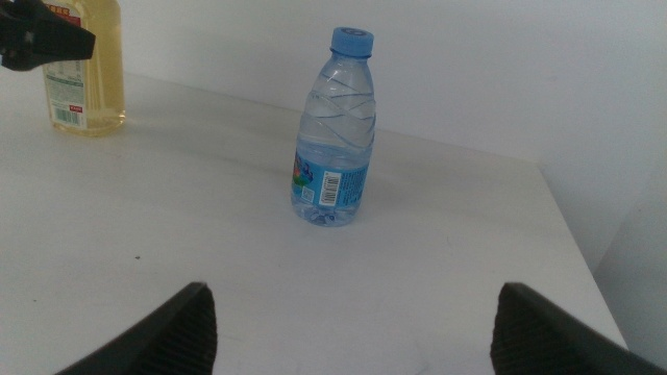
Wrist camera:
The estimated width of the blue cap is 3.0 cm.
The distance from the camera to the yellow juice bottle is 45.1 cm.
